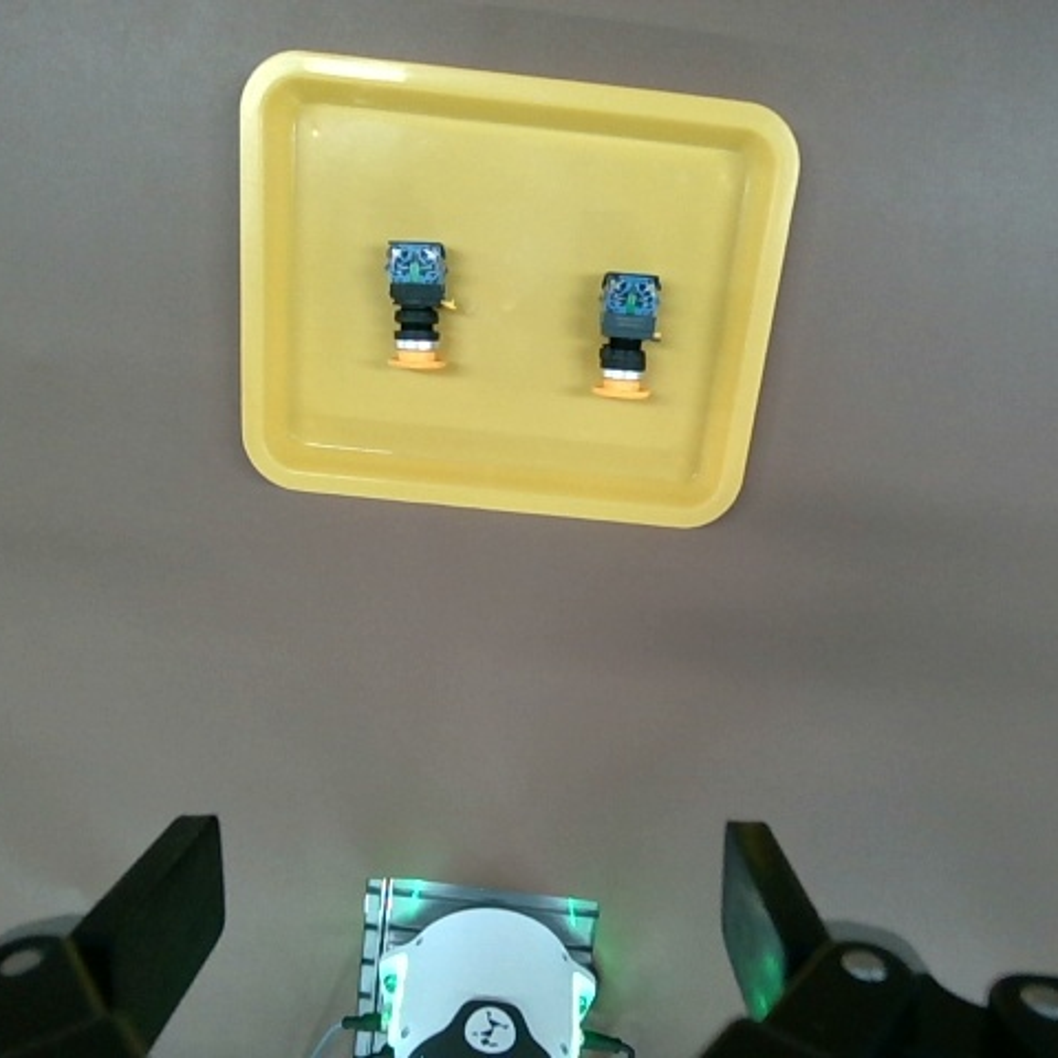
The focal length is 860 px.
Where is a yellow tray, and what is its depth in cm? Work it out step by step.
Position in the image: (549, 186)
Endpoints: (243, 265), (770, 317)
Size in pixels = √((770 − 243)² + (317 − 265)²) = 530 px
Physical size ≈ 32.9 cm
Depth = focal length × physical size ÷ size in pixels = 860 × 32.9 ÷ 530 = 53.4 cm
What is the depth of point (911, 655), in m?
0.641
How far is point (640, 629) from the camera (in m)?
0.634
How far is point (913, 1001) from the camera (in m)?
0.100
